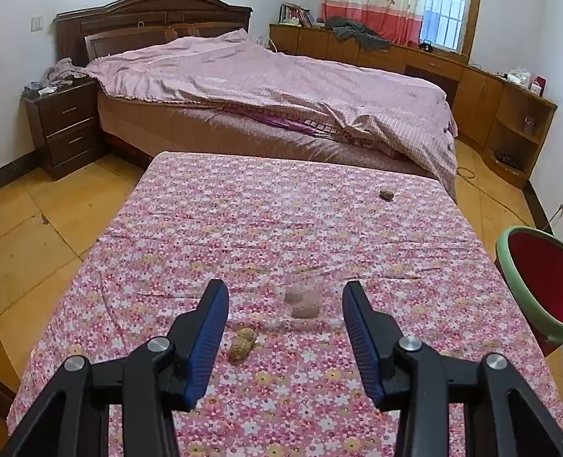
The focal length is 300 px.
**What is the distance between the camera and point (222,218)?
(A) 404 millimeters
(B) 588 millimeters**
A

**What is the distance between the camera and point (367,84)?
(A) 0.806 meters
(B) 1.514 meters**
B

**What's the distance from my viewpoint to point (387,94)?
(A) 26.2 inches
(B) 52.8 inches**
B

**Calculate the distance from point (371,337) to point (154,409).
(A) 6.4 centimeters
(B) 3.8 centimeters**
A

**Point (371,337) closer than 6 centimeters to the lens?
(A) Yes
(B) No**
B

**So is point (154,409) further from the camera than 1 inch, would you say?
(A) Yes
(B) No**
A

